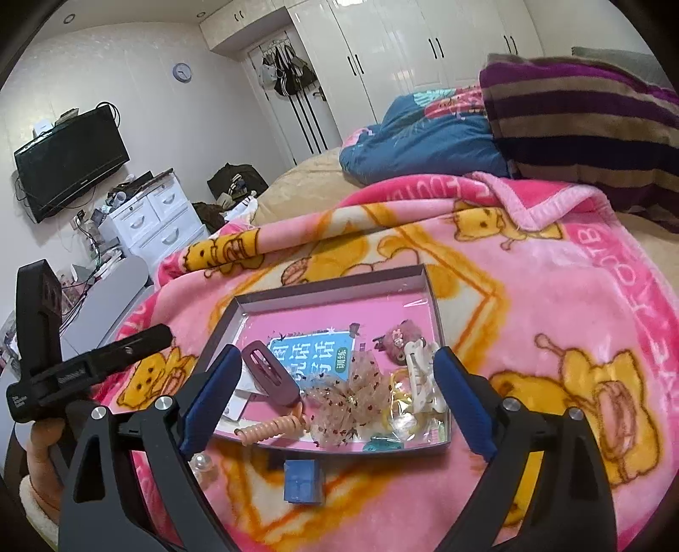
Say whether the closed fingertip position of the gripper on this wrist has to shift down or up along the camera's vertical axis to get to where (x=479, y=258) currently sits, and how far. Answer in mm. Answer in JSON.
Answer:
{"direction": "up", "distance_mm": 69}

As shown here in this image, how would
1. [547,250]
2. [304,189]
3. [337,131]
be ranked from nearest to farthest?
1. [547,250]
2. [304,189]
3. [337,131]

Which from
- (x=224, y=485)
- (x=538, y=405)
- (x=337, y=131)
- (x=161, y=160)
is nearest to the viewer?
(x=538, y=405)

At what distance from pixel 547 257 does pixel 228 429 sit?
0.475 metres

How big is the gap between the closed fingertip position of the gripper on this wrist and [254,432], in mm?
142

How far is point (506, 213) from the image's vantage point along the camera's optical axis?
379 millimetres

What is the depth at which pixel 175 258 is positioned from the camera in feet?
1.775

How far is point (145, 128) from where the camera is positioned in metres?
1.293

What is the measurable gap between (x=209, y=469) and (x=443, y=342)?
0.915ft

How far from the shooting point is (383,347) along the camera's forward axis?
28.3 cm

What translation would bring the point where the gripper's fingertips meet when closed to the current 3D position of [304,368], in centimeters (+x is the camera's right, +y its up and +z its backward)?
(-4.2, -6.9, -16.7)

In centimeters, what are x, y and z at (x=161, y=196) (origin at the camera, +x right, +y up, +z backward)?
(-104.5, 49.8, -122.8)

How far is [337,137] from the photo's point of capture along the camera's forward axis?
2.822 metres

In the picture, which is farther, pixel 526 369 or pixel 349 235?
pixel 349 235

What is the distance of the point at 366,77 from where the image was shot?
1894 mm

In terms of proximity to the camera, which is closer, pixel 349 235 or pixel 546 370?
pixel 546 370

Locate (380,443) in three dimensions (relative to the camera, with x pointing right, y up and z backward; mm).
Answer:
(38, -145, -197)

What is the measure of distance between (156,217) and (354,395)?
151.4 cm

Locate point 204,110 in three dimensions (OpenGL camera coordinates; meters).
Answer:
(-1.286, 1.634, -1.860)

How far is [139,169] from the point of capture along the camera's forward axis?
1316 millimetres

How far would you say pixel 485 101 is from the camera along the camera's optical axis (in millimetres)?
371

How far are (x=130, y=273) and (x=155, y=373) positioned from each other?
37.29 inches

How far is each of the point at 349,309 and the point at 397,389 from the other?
5.84 inches

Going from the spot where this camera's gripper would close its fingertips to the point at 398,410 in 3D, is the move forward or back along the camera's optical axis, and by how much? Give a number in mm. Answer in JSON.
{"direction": "forward", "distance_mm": 78}

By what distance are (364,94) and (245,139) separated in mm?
1376

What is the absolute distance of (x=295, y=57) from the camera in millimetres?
2163

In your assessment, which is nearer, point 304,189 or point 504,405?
point 504,405
